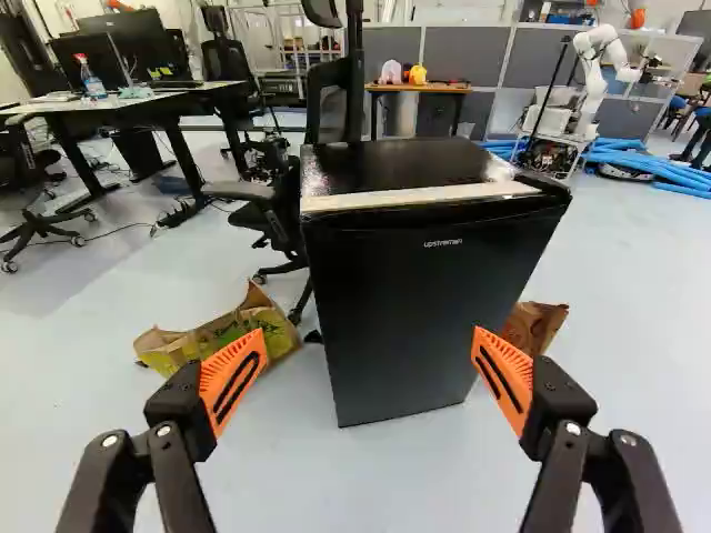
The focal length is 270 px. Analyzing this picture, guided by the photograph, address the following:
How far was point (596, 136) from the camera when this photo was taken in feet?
7.184

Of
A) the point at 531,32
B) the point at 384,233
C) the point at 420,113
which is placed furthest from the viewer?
the point at 420,113

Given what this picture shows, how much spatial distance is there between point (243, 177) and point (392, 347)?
243.4 cm

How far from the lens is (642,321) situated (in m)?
1.237

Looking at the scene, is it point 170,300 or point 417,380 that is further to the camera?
point 170,300

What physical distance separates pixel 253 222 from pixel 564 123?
263.8cm

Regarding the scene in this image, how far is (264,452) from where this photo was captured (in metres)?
0.857

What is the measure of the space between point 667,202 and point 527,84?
65.20 inches

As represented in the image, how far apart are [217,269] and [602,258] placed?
235.2cm

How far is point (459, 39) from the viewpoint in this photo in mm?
2279

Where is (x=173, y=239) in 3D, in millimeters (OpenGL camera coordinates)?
(-1351, 276, -1839)

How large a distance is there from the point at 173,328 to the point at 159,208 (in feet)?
5.002

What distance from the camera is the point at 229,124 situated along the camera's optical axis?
7.014ft

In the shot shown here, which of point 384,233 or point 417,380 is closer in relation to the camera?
point 384,233

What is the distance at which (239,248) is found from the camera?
173.9cm

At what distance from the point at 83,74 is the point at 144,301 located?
1357 mm

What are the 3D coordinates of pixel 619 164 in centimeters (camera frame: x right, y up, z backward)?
(248.5, 112.0, -253.7)

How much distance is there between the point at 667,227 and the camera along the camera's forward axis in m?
1.896

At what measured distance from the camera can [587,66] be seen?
6.274ft

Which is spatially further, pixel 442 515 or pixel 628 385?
pixel 628 385

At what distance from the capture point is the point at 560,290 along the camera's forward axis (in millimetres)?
1403

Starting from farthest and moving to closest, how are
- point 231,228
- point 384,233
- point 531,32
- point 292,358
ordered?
point 531,32 → point 231,228 → point 292,358 → point 384,233

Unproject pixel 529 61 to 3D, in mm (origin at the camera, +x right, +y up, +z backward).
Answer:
(1511, 2018, -2400)
